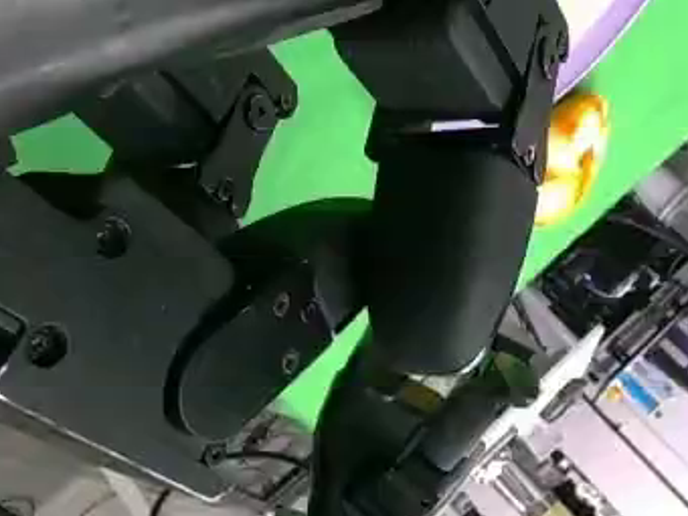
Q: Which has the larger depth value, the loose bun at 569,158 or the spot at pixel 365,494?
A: The loose bun at 569,158, by depth.
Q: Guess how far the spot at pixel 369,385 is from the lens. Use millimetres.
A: Close to 399 mm.
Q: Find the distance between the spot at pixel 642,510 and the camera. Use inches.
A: It's 174.8 in away.
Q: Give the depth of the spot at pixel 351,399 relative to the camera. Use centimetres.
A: I'd say 40.2 cm.
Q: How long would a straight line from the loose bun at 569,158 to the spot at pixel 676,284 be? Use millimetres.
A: Somewhere around 3796 mm.
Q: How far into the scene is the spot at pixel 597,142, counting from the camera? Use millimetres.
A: Looks like 561 mm.
